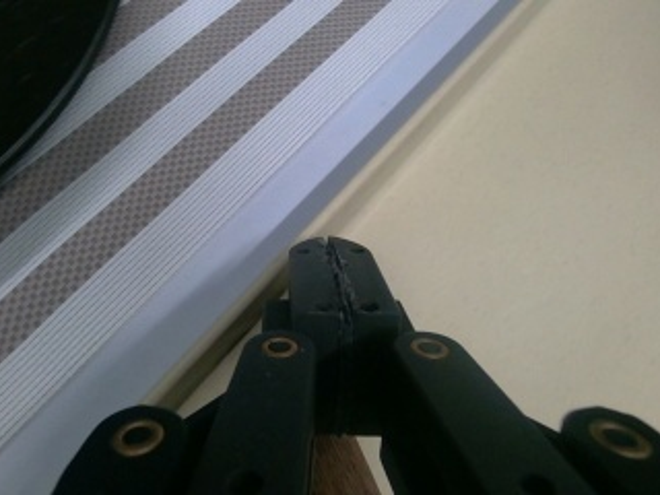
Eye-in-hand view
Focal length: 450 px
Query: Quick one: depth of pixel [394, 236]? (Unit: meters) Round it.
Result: Depth: 0.13 meters.
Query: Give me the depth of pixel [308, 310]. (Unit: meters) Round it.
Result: Maybe 0.08 meters.
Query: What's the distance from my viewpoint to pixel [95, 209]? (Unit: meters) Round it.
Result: Around 0.11 meters.
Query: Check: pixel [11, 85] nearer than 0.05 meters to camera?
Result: nope
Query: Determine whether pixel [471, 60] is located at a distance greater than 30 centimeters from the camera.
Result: nope
